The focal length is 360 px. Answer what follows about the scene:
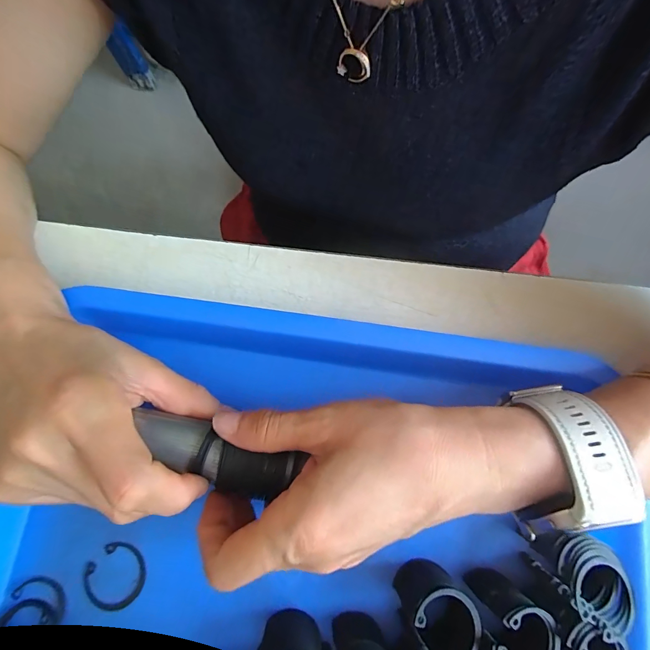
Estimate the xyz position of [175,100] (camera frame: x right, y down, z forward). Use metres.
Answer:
(-0.471, -0.707, 1.131)

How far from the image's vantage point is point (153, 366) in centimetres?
19.0

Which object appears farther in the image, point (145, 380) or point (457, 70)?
point (145, 380)

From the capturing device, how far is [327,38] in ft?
0.521

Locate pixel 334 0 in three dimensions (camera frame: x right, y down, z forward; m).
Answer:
(0.004, -0.131, 0.145)

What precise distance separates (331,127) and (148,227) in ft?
3.481

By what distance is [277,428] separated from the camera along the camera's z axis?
165mm

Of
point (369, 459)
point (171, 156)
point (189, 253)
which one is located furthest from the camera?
point (171, 156)

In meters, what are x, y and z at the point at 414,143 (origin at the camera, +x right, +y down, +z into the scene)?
(0.045, -0.093, 0.183)

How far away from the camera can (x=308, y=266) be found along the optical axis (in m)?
0.259

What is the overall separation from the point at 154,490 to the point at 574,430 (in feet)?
0.569

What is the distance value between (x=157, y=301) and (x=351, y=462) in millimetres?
155

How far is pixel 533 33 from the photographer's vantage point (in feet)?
0.453

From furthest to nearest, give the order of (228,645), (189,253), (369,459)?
(189,253) → (228,645) → (369,459)

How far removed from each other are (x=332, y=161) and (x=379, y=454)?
0.166m

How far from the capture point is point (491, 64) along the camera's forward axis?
0.492 ft

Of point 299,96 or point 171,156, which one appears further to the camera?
point 171,156

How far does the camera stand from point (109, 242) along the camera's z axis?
0.267m

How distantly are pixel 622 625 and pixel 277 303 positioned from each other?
259 mm

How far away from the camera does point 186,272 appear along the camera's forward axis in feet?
0.860

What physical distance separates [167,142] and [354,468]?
4.198 ft

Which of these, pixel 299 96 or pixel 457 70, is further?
pixel 299 96

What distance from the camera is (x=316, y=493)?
0.468 feet
